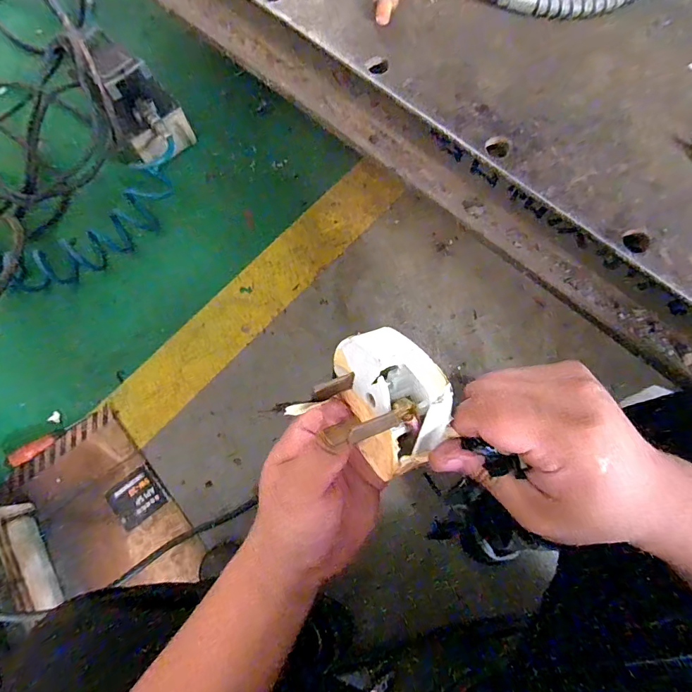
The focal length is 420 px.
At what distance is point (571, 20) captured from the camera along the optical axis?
1.384 feet

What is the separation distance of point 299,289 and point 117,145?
49.1 centimetres

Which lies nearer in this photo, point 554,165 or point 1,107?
point 554,165

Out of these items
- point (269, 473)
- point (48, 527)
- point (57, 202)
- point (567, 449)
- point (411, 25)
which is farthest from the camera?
point (57, 202)

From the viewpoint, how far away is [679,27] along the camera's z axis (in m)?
0.429

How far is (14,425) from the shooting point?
83.0 cm

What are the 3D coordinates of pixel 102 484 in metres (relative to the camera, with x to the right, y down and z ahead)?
(-0.453, 0.258, 0.779)

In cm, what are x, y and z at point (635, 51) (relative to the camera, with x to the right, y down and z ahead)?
(29.2, -29.6, 42.1)

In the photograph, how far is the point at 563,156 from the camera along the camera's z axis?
0.390m

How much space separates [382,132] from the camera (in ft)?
1.708

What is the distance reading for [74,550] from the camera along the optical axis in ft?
2.435

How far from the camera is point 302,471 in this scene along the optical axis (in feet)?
0.816

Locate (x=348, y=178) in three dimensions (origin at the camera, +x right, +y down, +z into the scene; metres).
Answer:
(0.006, -0.390, 0.975)

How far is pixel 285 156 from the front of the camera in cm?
100.3

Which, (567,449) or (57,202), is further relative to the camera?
(57,202)

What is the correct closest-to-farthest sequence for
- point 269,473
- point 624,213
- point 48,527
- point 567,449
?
point 567,449, point 269,473, point 624,213, point 48,527

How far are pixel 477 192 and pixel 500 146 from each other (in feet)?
0.334

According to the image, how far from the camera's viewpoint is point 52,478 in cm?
77.6

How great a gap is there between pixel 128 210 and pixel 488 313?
0.801 m

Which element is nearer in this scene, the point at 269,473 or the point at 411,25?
the point at 269,473

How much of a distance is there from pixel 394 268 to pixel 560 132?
20.90 inches

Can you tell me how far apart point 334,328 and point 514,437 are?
2.298 feet

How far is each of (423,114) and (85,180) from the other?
862 mm
